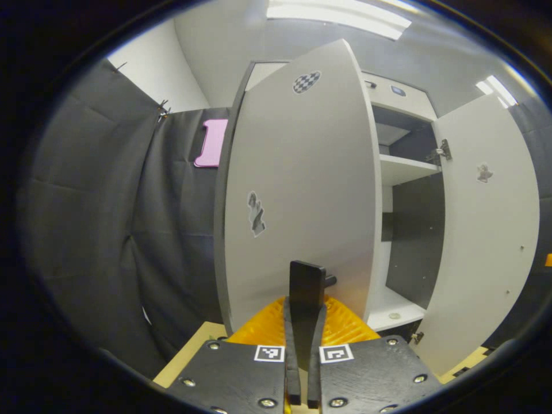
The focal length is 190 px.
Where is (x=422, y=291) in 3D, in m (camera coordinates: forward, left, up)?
(0.150, -0.179, -0.122)

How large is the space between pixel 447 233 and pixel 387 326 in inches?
5.19

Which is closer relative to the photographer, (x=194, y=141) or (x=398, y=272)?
(x=398, y=272)

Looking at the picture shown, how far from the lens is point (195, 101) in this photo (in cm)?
78.0

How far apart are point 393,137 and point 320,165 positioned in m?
0.22

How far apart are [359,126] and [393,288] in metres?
0.28

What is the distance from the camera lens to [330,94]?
101 millimetres

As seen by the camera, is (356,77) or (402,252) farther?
(402,252)

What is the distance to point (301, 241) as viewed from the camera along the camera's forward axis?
112 mm

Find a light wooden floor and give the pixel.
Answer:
(186, 356)

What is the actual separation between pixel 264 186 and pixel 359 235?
8.2cm

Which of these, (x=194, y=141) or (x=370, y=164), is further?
(x=194, y=141)

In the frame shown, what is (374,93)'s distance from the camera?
143 millimetres

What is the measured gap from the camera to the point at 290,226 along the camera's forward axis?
0.389 feet

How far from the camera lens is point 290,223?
0.12 meters

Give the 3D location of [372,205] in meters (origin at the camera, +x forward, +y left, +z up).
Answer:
(0.081, -0.047, 0.001)

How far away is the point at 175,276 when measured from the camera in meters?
0.31

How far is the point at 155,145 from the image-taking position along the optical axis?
34.9 centimetres
